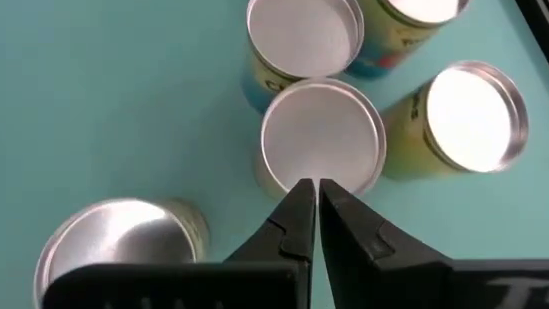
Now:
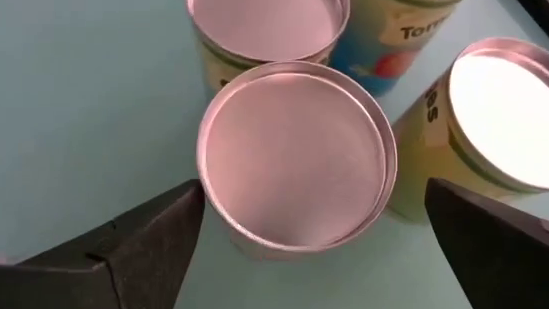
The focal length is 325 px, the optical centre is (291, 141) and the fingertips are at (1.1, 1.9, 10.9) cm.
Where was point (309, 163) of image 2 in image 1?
[330, 152]
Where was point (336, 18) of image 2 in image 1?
[353, 41]
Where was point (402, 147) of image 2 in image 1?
[391, 131]
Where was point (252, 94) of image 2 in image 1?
[295, 99]
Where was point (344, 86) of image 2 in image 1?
[356, 98]
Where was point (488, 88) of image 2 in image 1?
[457, 99]
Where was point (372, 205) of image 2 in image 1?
[370, 180]
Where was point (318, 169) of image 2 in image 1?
[336, 156]
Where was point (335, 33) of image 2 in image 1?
[352, 54]
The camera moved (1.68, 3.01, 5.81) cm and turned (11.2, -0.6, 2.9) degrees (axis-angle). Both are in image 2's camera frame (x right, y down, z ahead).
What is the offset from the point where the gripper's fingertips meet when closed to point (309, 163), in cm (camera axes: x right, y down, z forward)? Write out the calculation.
In image 1: (330, 152)
Lens distortion: small
With the camera's turn undone = (330, 152) rotated by (-11.2, 0.6, -2.9) degrees = (337, 215)
Disparity in y = 215 - 163 = 52 px
Pixels from centre = 215 - 141 = 74 px
Depth = (focal length * move down - pixels from centre * move ahead) / disparity = (325 * 3.01 - 74 * 5.81) / 52 = (978.25 - 429.94) / 52 = 548.31 / 52 = 10.5 cm
Right of the camera = (x - centre x) * depth / focal length = (309 - 291) * 10.5 / 325 = 0.6 cm
Down from the camera = (y - centre y) * depth / focal length = (163 - 141) * 10.5 / 325 = 0.7 cm
Offset = (right, down, depth) - fingertips = (0.6, 0.7, 10.5) - (1.1, 1.9, 10.9) = (-0.5, -1.2, -0.4) cm
Between the fingers? maybe
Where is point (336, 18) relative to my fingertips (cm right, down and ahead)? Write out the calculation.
In image 1: (353, 41)
Lens distortion: small
With the camera's turn undone = (353, 41) rotated by (-11.2, 0.6, -2.9) degrees = (351, 104)
Disparity in y = 104 - 18 = 86 px
Pixels from centre = 104 - 141 = -37 px
Depth = (focal length * move down - pixels from centre * move ahead) / disparity = (325 * 3.01 - (-37) * 5.81) / 86 = (978.25 - (-214.97)) / 86 = 1193.22 / 86 = 13.9 cm
Right of the camera = (x - centre x) * depth / focal length = (336 - 291) * 13.9 / 325 = 1.9 cm
Down from the camera = (y - centre y) * depth / focal length = (18 - 141) * 13.9 / 325 = -5.3 cm
Offset = (right, down, depth) - fingertips = (1.9, -5.3, 13.9) - (1.1, 1.9, 10.9) = (0.8, -7.2, 3.0) cm
Between the fingers? no
